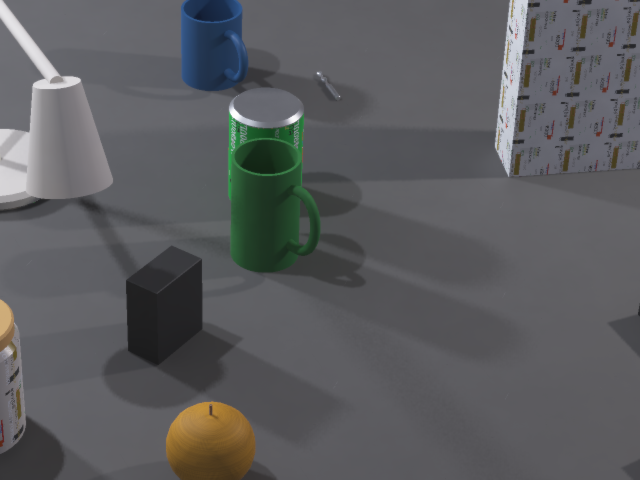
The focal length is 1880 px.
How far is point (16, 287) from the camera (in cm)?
177.4
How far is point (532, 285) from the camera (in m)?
1.805
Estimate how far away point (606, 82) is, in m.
1.910
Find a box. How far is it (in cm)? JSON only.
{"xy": [164, 304], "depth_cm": 165.7}
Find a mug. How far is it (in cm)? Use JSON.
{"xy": [212, 44], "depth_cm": 204.7}
